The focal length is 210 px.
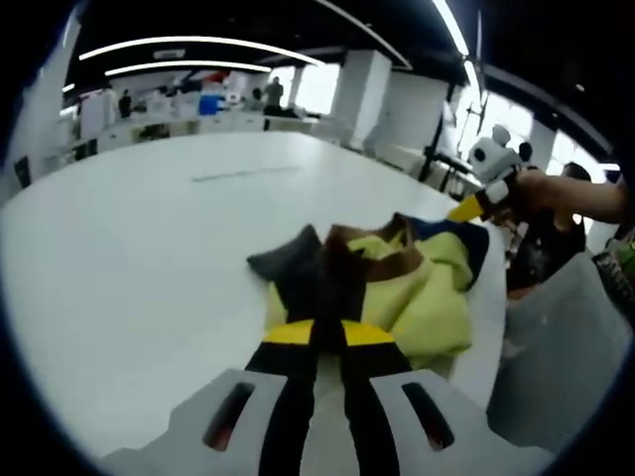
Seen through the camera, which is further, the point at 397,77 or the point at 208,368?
the point at 397,77

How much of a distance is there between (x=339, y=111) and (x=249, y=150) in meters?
4.177

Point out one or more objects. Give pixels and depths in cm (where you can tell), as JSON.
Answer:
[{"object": "white bench", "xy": [129, 258]}, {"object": "garment", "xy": [397, 288], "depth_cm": 13.6}]

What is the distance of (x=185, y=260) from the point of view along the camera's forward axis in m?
0.199

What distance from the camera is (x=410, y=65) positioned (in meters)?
3.485

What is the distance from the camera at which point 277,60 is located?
4692 mm

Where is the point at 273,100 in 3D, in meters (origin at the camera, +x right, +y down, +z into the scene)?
(-1.125, -2.857, 3.810)

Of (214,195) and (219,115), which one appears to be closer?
(214,195)

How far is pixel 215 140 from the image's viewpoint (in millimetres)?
710

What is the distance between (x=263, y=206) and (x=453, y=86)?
107.6 centimetres

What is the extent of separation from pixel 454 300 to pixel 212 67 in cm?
702.1

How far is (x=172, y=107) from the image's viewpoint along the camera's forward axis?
1460 mm

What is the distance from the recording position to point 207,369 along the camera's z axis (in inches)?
4.55

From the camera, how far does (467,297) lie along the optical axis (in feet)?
0.813

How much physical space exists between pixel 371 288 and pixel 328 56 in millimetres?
6029

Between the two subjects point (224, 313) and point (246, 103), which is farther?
point (246, 103)

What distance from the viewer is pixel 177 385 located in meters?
0.094

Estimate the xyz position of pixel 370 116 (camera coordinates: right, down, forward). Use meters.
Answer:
(0.971, -2.516, 3.992)
